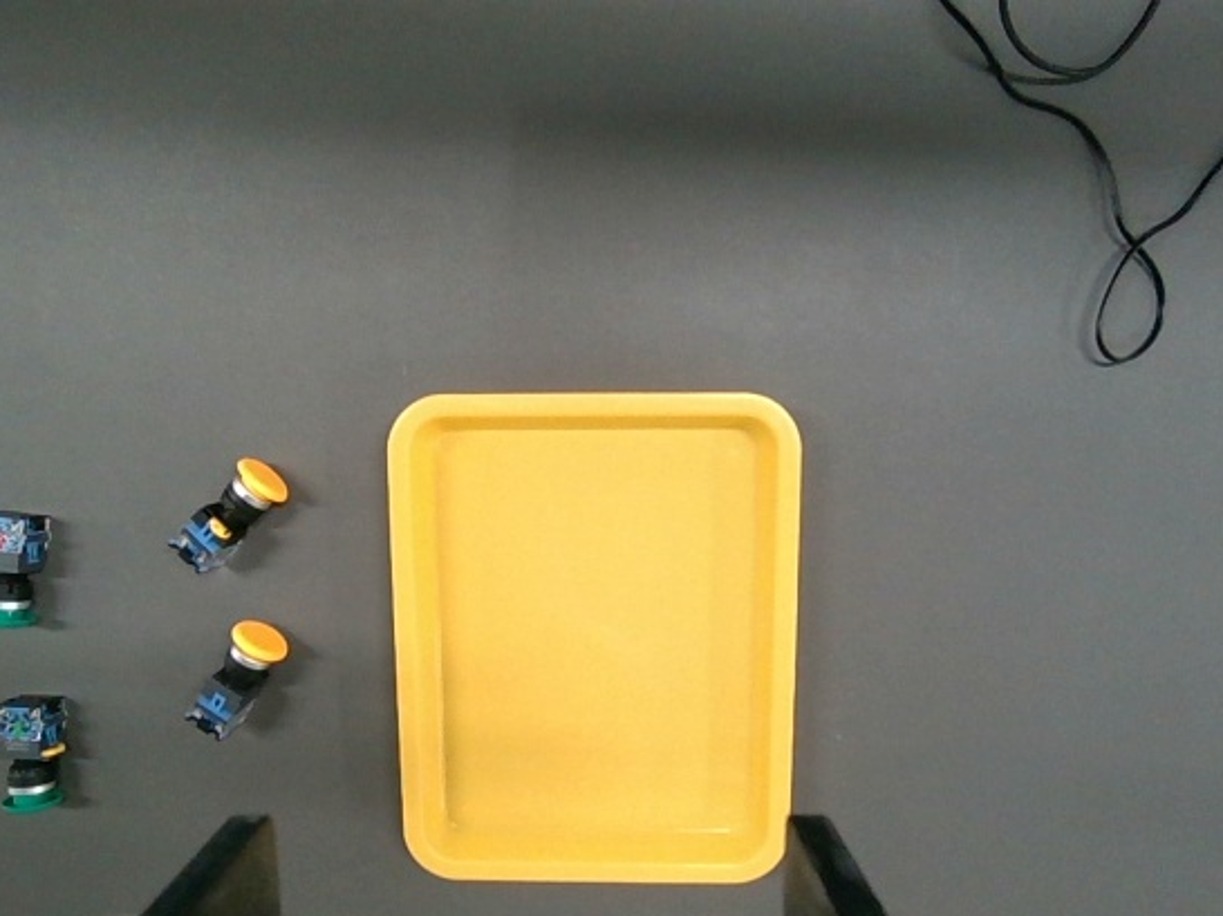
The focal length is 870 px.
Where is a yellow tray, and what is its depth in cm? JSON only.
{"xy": [596, 547], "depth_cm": 59.6}
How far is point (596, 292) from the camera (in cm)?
57.3
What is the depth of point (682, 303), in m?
0.572
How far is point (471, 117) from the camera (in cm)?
56.1
